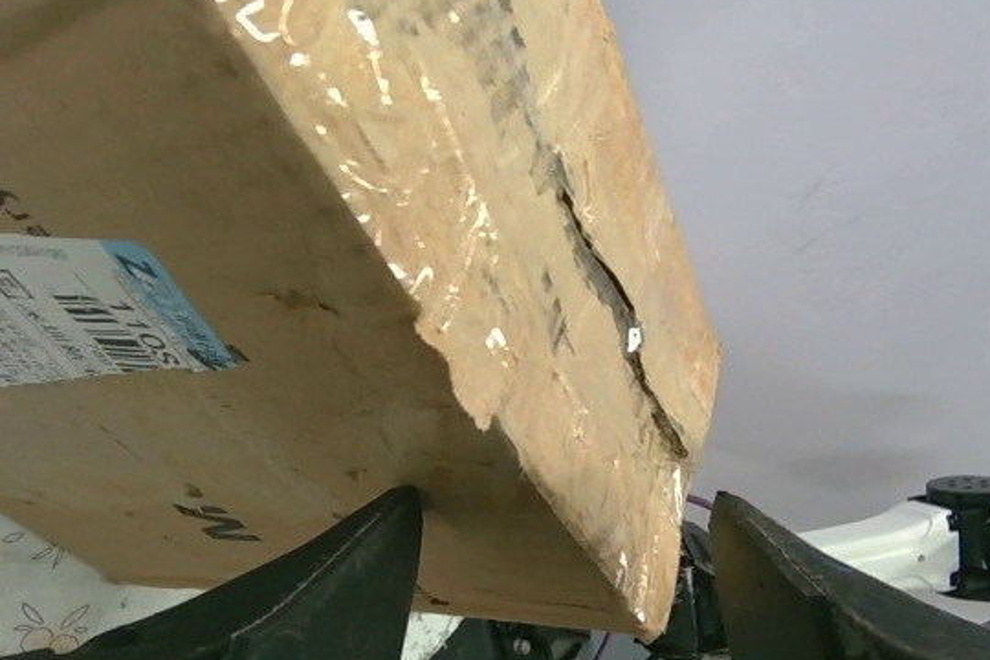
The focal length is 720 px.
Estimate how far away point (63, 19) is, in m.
0.08
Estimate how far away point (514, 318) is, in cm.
12.2
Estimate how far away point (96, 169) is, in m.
0.09
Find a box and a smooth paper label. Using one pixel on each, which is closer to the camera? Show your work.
Box: at (385, 176), depth ≈ 9.4 cm
Smooth paper label: at (92, 308), depth ≈ 11.8 cm
Compare the depths: 9.4 < 11.8
Closer: box
